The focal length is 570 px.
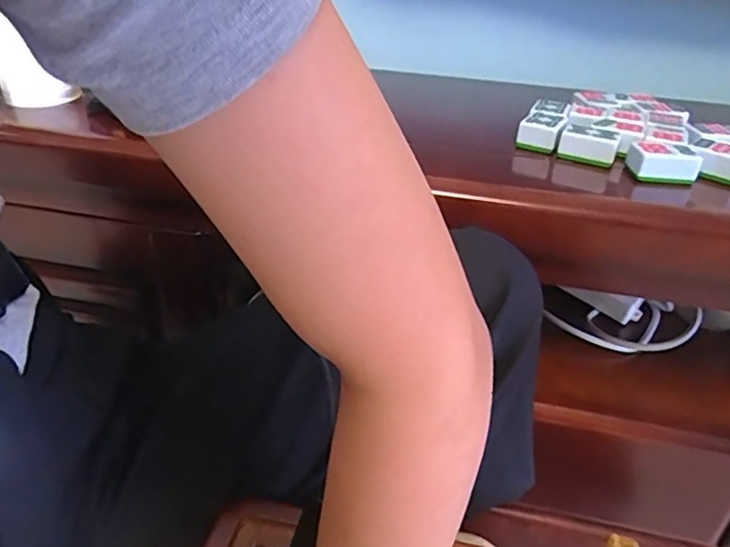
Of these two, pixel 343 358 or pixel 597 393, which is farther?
pixel 597 393

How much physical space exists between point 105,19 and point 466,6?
58.3cm

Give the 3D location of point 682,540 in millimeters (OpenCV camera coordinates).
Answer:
(341, 288, 608)

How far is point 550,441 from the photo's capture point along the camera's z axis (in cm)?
57.7

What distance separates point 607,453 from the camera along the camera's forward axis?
56.6 centimetres

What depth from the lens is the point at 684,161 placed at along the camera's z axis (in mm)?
465

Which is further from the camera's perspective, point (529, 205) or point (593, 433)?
point (593, 433)

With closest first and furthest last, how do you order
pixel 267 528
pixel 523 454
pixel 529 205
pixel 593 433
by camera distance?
pixel 267 528, pixel 529 205, pixel 523 454, pixel 593 433

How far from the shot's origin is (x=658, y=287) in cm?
48.2

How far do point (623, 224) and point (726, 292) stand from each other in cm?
10.8

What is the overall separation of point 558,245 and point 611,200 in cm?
5.7

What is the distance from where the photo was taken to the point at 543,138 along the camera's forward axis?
0.51m

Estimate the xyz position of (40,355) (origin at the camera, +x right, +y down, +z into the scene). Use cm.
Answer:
(-19.0, 4.8, 33.2)

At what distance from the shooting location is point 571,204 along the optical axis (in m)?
0.45

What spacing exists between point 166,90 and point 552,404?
516 millimetres

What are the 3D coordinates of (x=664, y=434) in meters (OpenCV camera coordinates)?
(0.292, 0.157, 0.552)

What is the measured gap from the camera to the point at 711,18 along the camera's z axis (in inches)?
26.41

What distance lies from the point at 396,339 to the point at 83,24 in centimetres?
13.3

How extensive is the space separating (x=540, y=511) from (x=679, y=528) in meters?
0.14

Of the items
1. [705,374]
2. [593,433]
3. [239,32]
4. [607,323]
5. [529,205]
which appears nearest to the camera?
[239,32]

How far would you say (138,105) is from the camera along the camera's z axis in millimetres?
161

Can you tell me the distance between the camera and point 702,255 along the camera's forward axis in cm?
44.2
